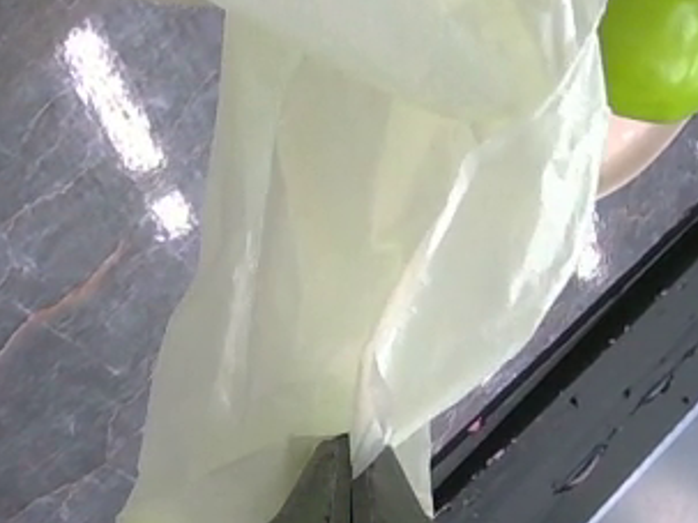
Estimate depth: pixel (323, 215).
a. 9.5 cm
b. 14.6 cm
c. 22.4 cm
b.
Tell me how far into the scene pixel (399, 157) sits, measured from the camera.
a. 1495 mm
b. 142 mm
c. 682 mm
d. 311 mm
b.
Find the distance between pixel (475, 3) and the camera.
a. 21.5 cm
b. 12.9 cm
b.
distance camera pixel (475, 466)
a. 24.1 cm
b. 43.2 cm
b.
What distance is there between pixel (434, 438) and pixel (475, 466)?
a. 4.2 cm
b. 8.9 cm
a.
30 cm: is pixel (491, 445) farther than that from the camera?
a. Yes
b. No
a.
